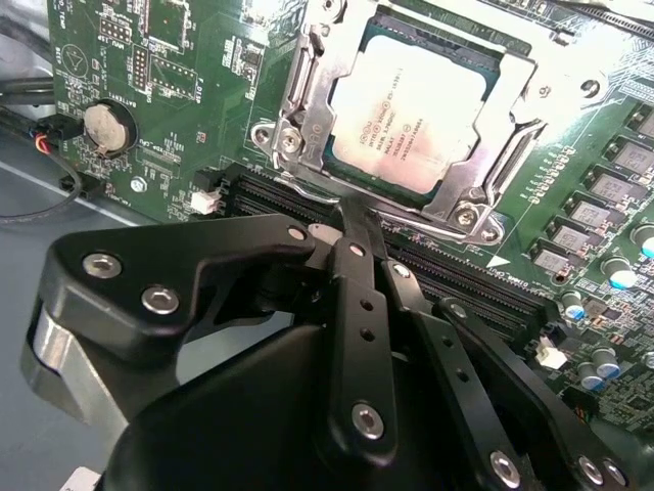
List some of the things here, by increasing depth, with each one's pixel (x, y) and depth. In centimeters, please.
green motherboard: [194, 78]; 15.4 cm
black cable: [46, 83]; 18.6 cm
black cable: [43, 97]; 18.9 cm
black cable: [22, 136]; 21.2 cm

